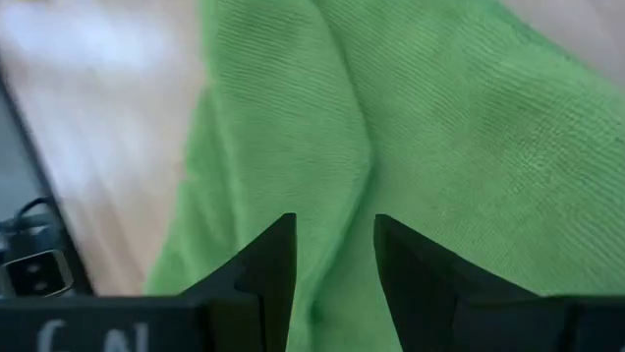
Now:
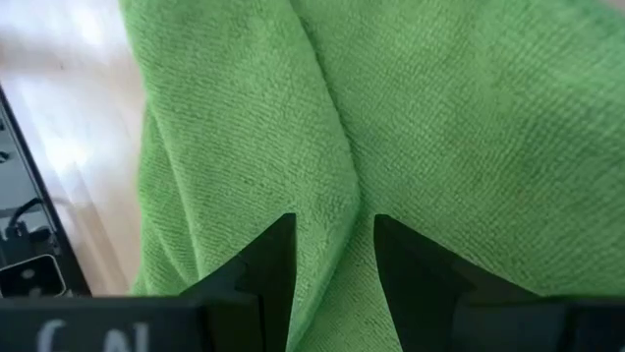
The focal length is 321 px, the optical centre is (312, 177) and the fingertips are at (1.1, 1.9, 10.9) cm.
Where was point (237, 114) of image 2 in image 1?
[281, 97]
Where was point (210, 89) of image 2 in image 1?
[262, 78]
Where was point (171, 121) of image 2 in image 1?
[228, 102]
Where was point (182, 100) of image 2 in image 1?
[239, 86]
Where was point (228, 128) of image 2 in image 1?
[272, 108]
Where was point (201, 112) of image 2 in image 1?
[253, 96]
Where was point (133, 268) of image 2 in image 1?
[149, 258]
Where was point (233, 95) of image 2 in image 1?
[279, 83]
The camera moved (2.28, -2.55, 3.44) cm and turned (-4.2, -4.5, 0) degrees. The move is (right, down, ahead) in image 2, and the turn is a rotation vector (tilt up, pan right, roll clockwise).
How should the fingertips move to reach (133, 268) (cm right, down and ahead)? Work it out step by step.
In image 1: (149, 258)
Lens distortion: small
Without the rotation = (149, 258) rotated by (4.2, 4.5, 0) degrees = (182, 231)
Parallax in x = 182 − 133 = 49 px
Pixels from centre = 182 − 312 = -130 px
Depth = (focal length × move right − pixels from centre × move ahead) ÷ parallax = (321 × 2.28 − (-130) × 3.44) ÷ 49 = (731.88 − (-447.2)) ÷ 49 = 1179.08 ÷ 49 = 24.1 cm
Right of the camera ≈ -13.6 cm
Down from the camera ≈ 7.0 cm
From the fingertips = (right, down, depth) − fingertips = (-13.6, 7.0, 24.1) − (1.1, 1.9, 10.9) = (-14.7, 5.1, 13.2) cm
Would the fingertips close on that exact spot? no
